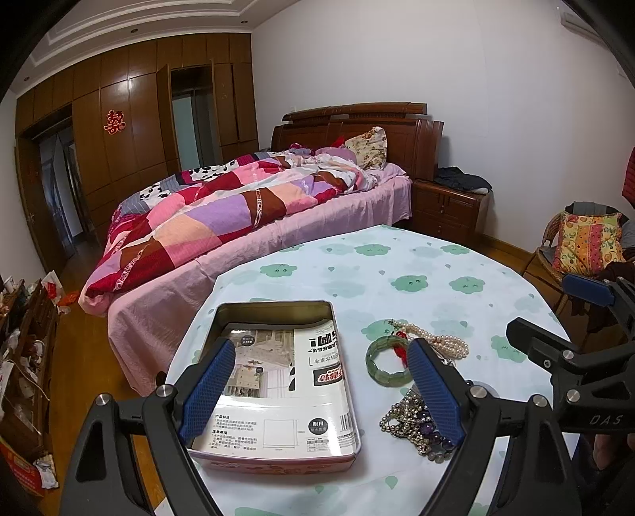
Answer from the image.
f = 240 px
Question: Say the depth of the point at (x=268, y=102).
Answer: Along the camera's viewing axis, the point at (x=268, y=102) is 273.5 cm out.

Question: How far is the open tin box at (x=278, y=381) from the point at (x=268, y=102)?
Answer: The 3D distance between the open tin box at (x=278, y=381) and the point at (x=268, y=102) comes to 358.7 cm.

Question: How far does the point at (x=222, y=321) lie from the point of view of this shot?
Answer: In this image, the depth of the point at (x=222, y=321) is roughly 30.6 cm.

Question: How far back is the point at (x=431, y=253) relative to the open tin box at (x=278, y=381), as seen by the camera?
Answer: The point at (x=431, y=253) is more remote from the camera than the open tin box at (x=278, y=381) by 20.9 cm.

